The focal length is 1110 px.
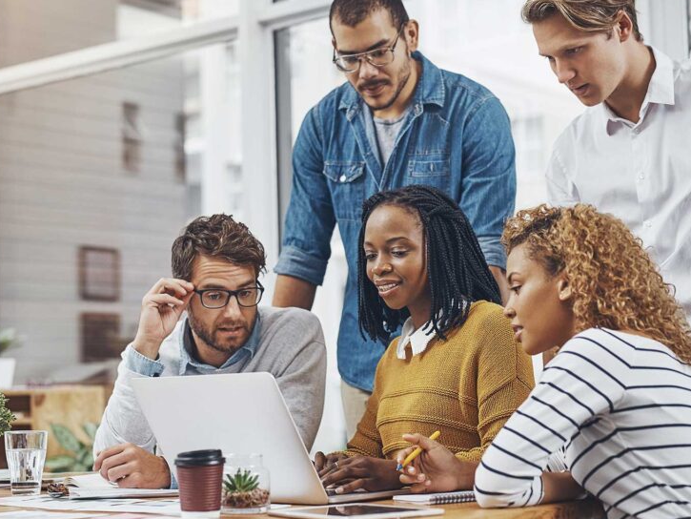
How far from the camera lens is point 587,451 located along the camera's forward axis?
1636 mm

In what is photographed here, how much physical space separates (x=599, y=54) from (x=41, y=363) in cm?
343

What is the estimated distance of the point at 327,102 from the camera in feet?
10.2

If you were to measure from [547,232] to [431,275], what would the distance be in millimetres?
353

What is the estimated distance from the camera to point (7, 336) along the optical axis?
478cm

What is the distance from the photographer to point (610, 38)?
2.14 m

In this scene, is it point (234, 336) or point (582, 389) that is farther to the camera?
point (234, 336)

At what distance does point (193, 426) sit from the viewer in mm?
1730

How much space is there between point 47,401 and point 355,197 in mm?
2071

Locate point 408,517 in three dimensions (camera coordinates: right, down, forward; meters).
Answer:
(0.08, 0.34, 1.48)

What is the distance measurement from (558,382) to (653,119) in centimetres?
87

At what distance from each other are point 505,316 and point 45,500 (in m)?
0.86

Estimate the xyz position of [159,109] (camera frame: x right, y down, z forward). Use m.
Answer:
(-0.77, -0.63, 4.59)

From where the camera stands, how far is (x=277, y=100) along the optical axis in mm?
4083

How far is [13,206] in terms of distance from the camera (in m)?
5.08

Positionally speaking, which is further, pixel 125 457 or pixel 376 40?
pixel 376 40

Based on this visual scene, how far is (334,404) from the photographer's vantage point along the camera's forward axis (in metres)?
3.89

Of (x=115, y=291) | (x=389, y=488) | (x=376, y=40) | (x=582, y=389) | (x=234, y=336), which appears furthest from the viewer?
(x=115, y=291)

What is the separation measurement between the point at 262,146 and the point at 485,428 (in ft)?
7.62

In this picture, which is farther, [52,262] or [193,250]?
[52,262]

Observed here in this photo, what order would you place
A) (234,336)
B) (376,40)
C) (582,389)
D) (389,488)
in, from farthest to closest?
(376,40) > (234,336) > (389,488) > (582,389)

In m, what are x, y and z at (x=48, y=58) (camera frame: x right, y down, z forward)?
(-1.33, -0.90, 4.91)

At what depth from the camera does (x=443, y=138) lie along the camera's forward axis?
285 centimetres
